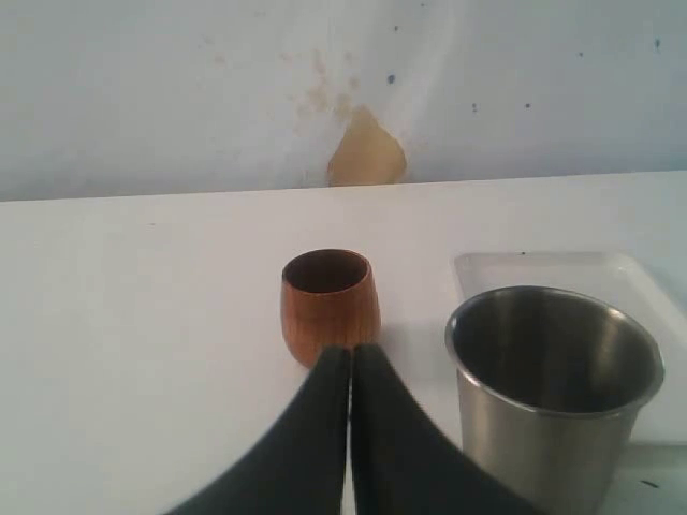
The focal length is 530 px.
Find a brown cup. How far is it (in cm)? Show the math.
Position in the image: (330, 304)
Endpoints: (281, 313), (377, 299)
Size in pixels = sqrt((377 - 281)^2 + (313 - 299)^2) = 97 px
Real size: about 7.0 cm
Depth = focal length * real size / size in pixels = 530 * 7.0 / 97 = 38.2 cm
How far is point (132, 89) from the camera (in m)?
0.655
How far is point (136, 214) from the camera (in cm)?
66.7
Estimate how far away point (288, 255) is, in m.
0.559
